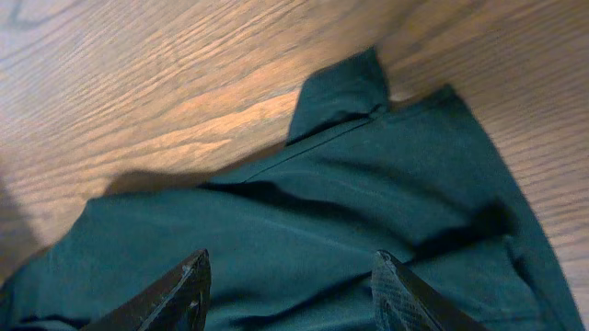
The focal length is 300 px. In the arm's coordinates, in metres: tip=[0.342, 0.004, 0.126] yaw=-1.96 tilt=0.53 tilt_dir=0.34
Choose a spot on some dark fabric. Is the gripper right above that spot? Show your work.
Dark fabric: at (389, 180)
Where the gripper would land: (358, 205)
Offset right in the picture ≈ 0.021 m
Offset up in the picture ≈ 0.019 m
Picture right, in the arm's axes = (cos(yaw), sin(yaw)) = (cos(-1.96), sin(-1.96)) = (-0.379, -0.925)
Picture up, in the arm's axes = (-sin(yaw), cos(yaw)) = (0.925, -0.379)
Move = offset right * picture right + offset up * picture up = 0.021 * (-0.379, -0.925) + 0.019 * (0.925, -0.379) = (0.010, -0.027) m
New position = tip + move = (0.342, 0.004) + (0.010, -0.027) = (0.352, -0.023) m
Length of the move = sqrt(0.010^2 + (-0.027)^2) = 0.029 m
Lined up (within 0.02 m)? 0.029 >= 0.02, so no
